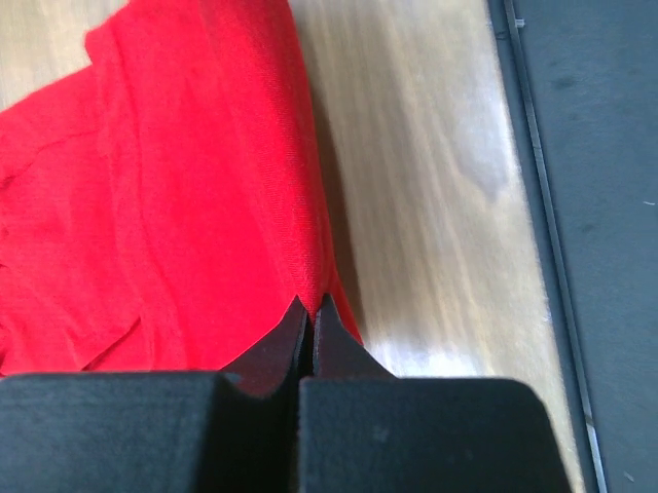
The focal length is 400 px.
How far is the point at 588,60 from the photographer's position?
0.590 ft

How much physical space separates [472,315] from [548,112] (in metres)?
0.10

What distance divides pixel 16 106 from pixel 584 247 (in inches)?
15.46

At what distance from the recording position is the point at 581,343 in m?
0.18

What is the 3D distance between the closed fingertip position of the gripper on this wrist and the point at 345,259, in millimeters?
80

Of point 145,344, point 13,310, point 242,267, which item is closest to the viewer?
point 242,267

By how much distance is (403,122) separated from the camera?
21.3 cm

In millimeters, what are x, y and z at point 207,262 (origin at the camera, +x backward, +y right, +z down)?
(-236, -73, 6)

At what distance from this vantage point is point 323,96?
0.23m

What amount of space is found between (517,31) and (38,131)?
330 mm

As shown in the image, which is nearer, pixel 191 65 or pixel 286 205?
pixel 286 205

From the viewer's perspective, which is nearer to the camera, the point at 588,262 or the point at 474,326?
the point at 588,262

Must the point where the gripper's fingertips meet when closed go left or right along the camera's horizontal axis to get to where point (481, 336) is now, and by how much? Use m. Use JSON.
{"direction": "right", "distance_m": 0.082}

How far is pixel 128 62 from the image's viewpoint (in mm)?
260

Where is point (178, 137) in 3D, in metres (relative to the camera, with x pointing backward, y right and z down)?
(-0.246, -0.094, -0.070)

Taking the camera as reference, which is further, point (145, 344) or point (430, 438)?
point (145, 344)

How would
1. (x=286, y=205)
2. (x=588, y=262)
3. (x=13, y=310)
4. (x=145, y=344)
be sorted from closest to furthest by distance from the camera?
(x=286, y=205)
(x=588, y=262)
(x=145, y=344)
(x=13, y=310)

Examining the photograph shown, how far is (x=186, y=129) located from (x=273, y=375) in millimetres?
209

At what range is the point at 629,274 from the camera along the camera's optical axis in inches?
6.92

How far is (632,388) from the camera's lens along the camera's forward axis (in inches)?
6.95

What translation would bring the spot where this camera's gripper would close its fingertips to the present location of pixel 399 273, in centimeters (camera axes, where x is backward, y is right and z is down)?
(-6.7, 4.3, -0.7)

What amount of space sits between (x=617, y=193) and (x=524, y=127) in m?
0.05

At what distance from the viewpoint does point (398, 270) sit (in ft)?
0.71

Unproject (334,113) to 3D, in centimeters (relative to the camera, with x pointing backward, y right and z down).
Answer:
(-22.7, 0.2, -7.8)

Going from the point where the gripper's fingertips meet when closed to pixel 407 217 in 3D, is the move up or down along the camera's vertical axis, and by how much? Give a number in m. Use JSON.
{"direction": "up", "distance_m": 0.037}

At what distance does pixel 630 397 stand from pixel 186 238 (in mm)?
241

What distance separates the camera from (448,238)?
8.10 inches
